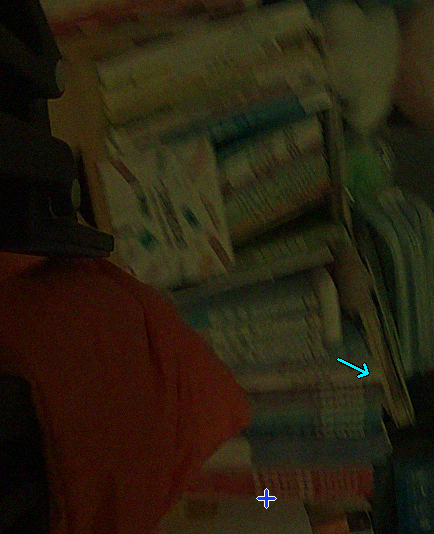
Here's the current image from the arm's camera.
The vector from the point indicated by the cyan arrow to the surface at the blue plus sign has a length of 18.3 cm.
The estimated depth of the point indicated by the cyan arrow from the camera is 53.9 cm.
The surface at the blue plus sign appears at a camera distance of 57.3 cm.
